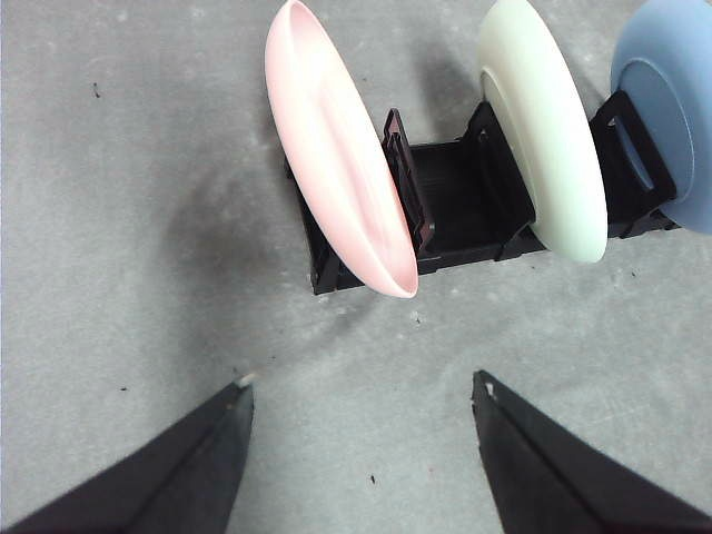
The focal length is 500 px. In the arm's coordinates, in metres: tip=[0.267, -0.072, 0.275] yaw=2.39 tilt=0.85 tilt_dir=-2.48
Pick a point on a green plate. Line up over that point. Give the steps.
Green plate: at (545, 124)
Going straight down, the gripper lands at: (301, 477)
Error right in the picture ~ 0.118 m
Error up in the picture ~ 0.176 m
Picture right, in the arm's axes = (cos(yaw), sin(yaw)) = (cos(2.39), sin(2.39)) = (-0.731, 0.683)
Picture up, in the arm's axes = (-sin(yaw), cos(yaw)) = (-0.683, -0.731)
Move = error right * picture right + error up * picture up = 0.118 * (-0.731, 0.683) + 0.176 * (-0.683, -0.731) = (-0.206, -0.048) m
Target = tip + move = (0.267, -0.072) + (-0.206, -0.048) = (0.061, -0.120) m
Length of the move = sqrt((-0.206)**2 + (-0.048)**2) = 0.212 m
Lined up already (within 0.02 m)? 0.212 >= 0.02, so no
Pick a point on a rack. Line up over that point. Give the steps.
Rack: at (456, 200)
Going straight down, the gripper lands at: (301, 477)
Error right in the picture ~ 0.122 m
Error up in the picture ~ 0.227 m
Picture right, in the arm's axes = (cos(yaw), sin(yaw)) = (cos(2.39), sin(2.39)) = (-0.731, 0.683)
Picture up, in the arm's axes = (-sin(yaw), cos(yaw)) = (-0.683, -0.731)
Move = error right * picture right + error up * picture up = 0.122 * (-0.731, 0.683) + 0.227 * (-0.683, -0.731) = (-0.244, -0.083) m
Target = tip + move = (0.267, -0.072) + (-0.244, -0.083) = (0.023, -0.155) m
Length of the move = sqrt((-0.244)**2 + (-0.083)**2) = 0.258 m
Lined up already (within 0.02 m)? 0.258 >= 0.02, so no
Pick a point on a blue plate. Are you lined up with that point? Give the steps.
Blue plate: at (668, 100)
Going straight down, the gripper lands at: (301, 477)
Error right in the picture ~ 0.250 m
Error up in the picture ~ 0.254 m
Picture right, in the arm's axes = (cos(yaw), sin(yaw)) = (cos(2.39), sin(2.39)) = (-0.731, 0.683)
Picture up, in the arm's axes = (-sin(yaw), cos(yaw)) = (-0.683, -0.731)
Move = error right * picture right + error up * picture up = 0.250 * (-0.731, 0.683) + 0.254 * (-0.683, -0.731) = (-0.356, -0.015) m
Target = tip + move = (0.267, -0.072) + (-0.356, -0.015) = (-0.089, -0.087) m
Length of the move = sqrt((-0.356)**2 + (-0.015)**2) = 0.356 m
Lined up (within 0.02 m)? 0.356 >= 0.02, so no
